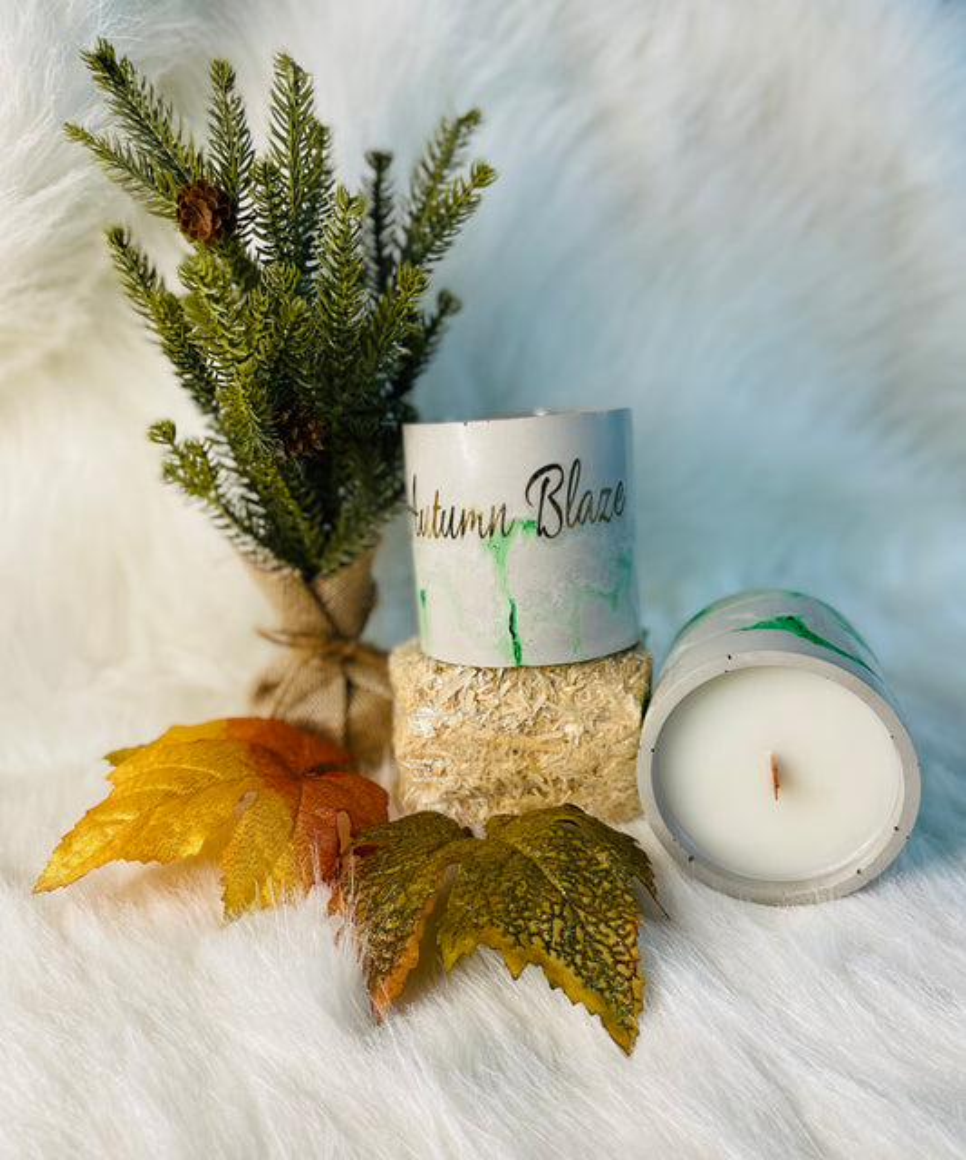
Query: In this picture, how far from the camera is the autumn leaf near column 227, row 809? (Unit: mm)
Result: approximately 484 millimetres
Query: Can you tell me whether the surface at column 946, row 187 or the textured cream pedestal block is closer to the camera?
Result: the textured cream pedestal block
Query: Which object lies further away from the lens, the surface at column 35, row 236 or the surface at column 888, row 773?
Result: the surface at column 35, row 236
Query: distance the textured cream pedestal block near column 519, row 734 and the white ceramic candle vessel near column 776, row 751
(Unit: mm)
Result: approximately 86 millimetres
Query: How far is the surface at column 629, row 129 beyond the white ceramic candle vessel near column 776, row 751 as seen from the camera? (Unit: mm)
Result: approximately 148 millimetres
Query: Distance of the artificial pine sprig from the lens? (Unit: mm)
Result: approximately 491 millimetres
Query: What's the spatial distance between the artificial pine sprig near column 285, row 305 and the autumn leaf near column 227, row 809? (Unit: mm)
Result: approximately 161 millimetres
